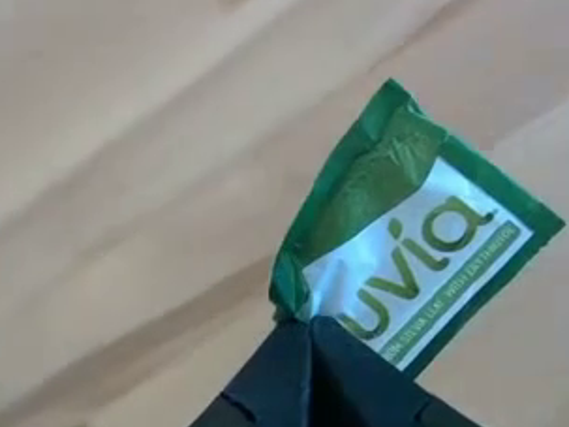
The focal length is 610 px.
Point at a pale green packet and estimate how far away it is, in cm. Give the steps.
Position in the image: (417, 232)
Edge pixels: (315, 181), (471, 311)
Size in pixels = √((471 - 315)² + (311 - 181)²) = 203 px
True size ≈ 3.6 cm
Depth = focal length · true size / size in pixels = 610 · 3.6 / 203 = 10.8 cm
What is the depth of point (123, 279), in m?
0.230
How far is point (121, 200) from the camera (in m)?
0.230
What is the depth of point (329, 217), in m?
0.108
